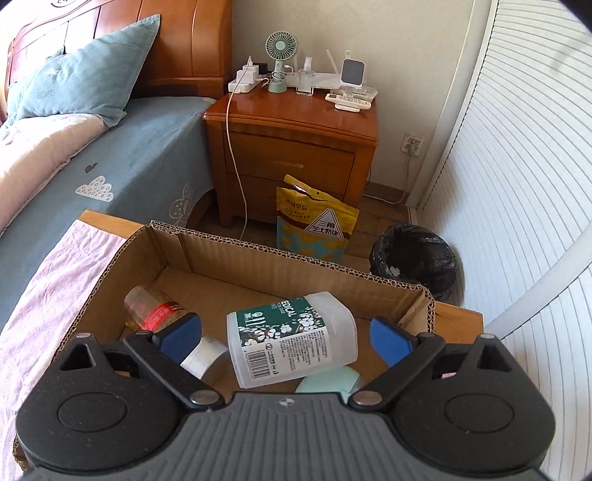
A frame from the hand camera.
[request] depth of the white bottle located at [292, 344]
[reply] 164 millimeters
[request] How wide is the white bottle located at [292, 344], so I know how far to open the claw?
[reply] 83 millimeters
